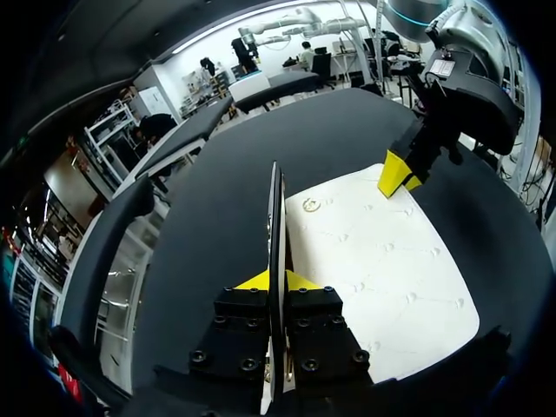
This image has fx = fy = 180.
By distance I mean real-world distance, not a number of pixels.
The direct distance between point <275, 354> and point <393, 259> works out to eleven centimetres.
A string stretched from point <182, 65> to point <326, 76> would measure four hundred fifteen centimetres.
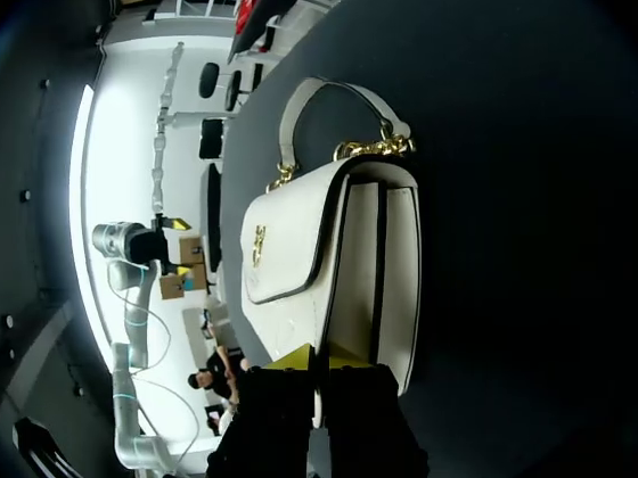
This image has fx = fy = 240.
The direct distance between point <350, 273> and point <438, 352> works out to seven centimetres.
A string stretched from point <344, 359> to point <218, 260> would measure one hundred fifty-four centimetres.
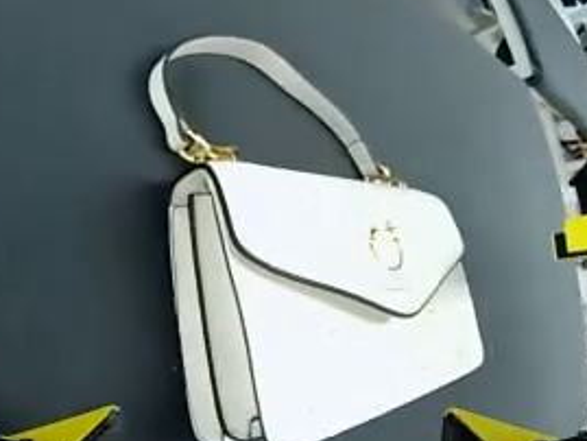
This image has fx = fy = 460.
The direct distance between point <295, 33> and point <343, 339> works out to twenty-five centimetres.
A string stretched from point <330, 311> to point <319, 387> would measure four centimetres.
